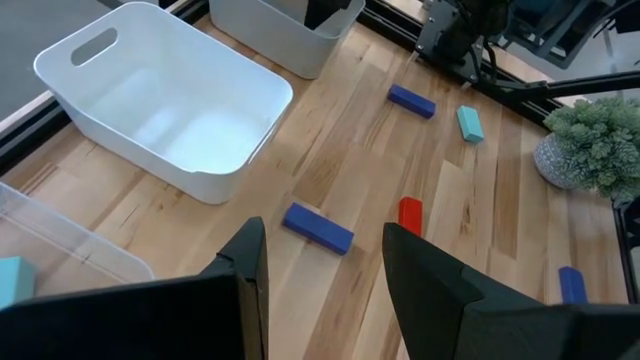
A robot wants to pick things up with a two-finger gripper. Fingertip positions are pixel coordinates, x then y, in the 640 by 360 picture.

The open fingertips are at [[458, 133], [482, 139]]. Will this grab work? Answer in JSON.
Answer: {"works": true}

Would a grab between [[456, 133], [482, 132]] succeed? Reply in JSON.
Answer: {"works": true}

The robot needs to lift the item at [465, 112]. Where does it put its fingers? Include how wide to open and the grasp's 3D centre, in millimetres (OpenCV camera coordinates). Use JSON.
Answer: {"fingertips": [[451, 123], [484, 133]], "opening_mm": 65, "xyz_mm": [237, -88, 523]}

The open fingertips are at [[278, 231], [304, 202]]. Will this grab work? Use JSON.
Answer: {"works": true}

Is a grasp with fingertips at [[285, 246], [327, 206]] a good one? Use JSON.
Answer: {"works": true}

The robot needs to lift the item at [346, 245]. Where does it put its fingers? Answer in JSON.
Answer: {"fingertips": [[308, 248], [324, 213]]}

